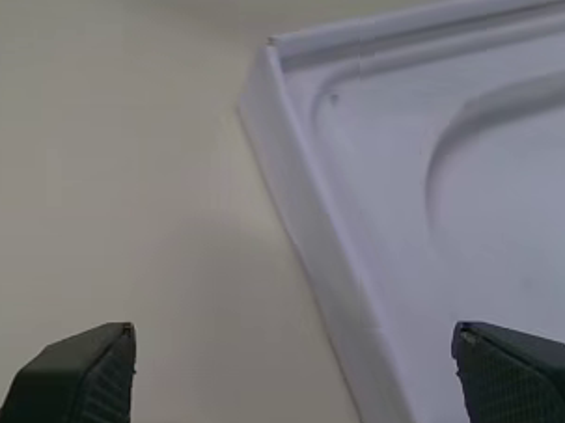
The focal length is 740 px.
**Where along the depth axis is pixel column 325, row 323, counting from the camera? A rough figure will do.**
13 centimeters or so.

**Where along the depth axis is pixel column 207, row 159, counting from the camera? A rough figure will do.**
14 centimeters or so.

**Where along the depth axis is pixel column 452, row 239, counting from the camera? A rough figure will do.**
14 centimeters or so.

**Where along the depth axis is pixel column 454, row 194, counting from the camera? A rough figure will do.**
15 centimeters or so.

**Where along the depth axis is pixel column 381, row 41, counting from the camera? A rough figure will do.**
15 centimeters or so.

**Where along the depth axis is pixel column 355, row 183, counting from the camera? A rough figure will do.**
14 centimeters or so.

